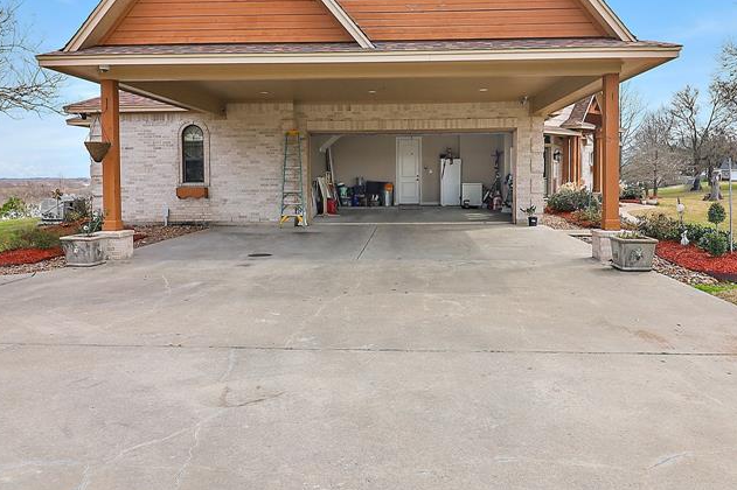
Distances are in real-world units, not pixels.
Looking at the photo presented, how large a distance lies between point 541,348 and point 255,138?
38.9 feet

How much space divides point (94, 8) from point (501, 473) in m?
10.2

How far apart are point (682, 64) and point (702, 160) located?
663cm

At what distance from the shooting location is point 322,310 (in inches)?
249

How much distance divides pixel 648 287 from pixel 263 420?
589cm

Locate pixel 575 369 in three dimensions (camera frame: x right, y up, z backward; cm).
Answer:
(160, -96, -437)

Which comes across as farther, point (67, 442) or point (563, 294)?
point (563, 294)

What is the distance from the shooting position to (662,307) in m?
6.36

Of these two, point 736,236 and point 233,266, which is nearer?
point 233,266

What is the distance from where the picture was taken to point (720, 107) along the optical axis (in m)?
36.2

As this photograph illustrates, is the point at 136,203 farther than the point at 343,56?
Yes

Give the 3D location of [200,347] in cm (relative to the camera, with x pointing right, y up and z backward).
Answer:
(-150, -90, -508)

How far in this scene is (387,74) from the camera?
32.3 feet

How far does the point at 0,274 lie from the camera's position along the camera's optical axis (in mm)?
9137

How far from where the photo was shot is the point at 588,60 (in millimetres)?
9016

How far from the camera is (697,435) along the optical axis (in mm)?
3231

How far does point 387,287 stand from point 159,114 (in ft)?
35.6

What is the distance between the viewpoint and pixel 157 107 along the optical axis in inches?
599

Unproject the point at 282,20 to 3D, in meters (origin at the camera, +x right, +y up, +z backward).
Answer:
(-1.58, 4.12, -10.16)

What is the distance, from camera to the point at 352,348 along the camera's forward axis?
196 inches

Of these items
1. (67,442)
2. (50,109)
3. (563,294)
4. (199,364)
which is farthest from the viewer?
(50,109)

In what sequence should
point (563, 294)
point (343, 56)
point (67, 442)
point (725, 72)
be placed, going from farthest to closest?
point (725, 72), point (343, 56), point (563, 294), point (67, 442)

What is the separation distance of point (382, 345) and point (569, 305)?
264 centimetres
